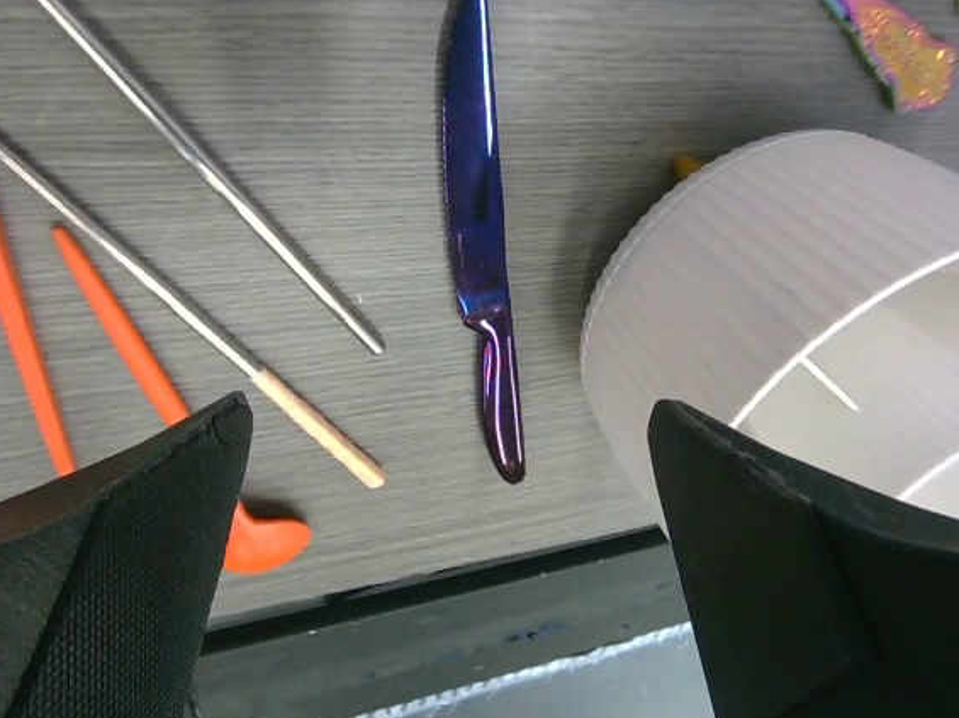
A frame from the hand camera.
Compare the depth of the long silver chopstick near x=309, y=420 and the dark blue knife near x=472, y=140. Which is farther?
Looks like the long silver chopstick.
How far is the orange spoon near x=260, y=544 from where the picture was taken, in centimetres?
27cm.
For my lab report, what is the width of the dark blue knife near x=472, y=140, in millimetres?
Looks like 17mm.
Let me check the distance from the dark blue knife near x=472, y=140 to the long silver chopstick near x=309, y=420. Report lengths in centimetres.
Looks like 12cm.
